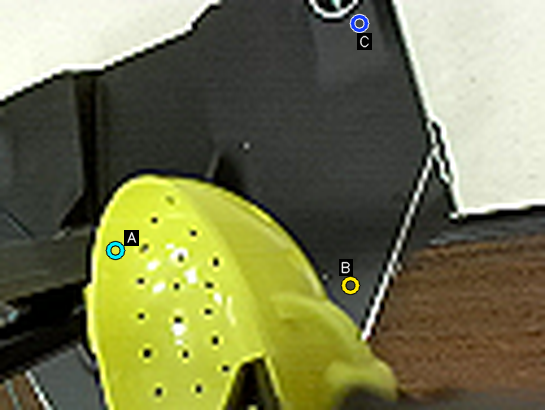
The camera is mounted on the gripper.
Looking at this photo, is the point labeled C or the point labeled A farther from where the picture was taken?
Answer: The point labeled C
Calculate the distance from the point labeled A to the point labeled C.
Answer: 35.3 centimetres
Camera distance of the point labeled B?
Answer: 39.2 centimetres
